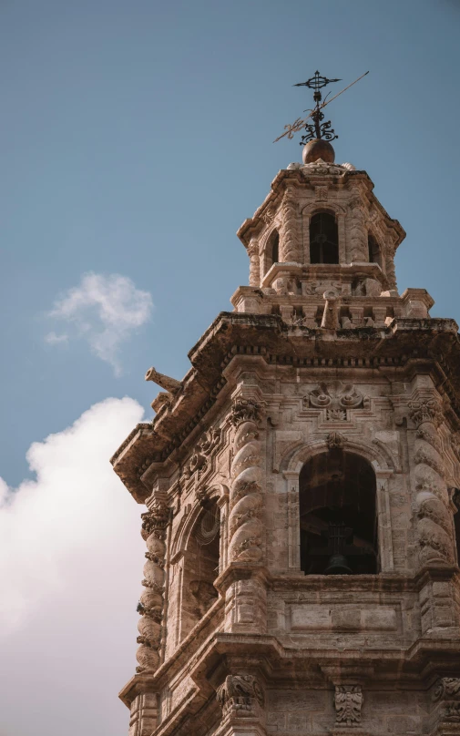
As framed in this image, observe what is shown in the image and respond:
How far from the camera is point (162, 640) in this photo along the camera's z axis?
2523cm

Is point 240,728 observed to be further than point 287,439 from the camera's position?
No

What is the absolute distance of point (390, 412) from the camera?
25594mm

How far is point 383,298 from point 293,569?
19.7 feet

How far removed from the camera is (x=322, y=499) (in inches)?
1023

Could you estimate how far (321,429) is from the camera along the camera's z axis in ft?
83.4

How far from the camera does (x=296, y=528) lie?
24.1m

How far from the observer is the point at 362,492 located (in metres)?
25.8

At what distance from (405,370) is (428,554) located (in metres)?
3.65

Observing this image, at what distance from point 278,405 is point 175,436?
7.59 feet

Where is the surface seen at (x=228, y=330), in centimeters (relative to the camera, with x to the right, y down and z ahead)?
(-3, -57, 2592)

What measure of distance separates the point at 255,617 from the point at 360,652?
1.49 m

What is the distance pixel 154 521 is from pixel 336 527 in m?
3.00

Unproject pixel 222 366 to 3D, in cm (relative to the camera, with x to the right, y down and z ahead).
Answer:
(-11, -2, 2622)

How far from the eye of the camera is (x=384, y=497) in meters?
24.4

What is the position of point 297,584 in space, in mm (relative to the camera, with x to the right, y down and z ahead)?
(912, 2928, 23203)

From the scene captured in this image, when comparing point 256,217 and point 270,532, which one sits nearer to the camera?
point 270,532

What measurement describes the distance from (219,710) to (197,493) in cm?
451

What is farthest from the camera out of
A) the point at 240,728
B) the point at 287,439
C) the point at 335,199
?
the point at 335,199

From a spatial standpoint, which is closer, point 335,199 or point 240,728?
point 240,728

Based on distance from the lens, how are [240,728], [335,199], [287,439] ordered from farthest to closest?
[335,199] > [287,439] > [240,728]

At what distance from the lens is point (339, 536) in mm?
25500

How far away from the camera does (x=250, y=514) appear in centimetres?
2391
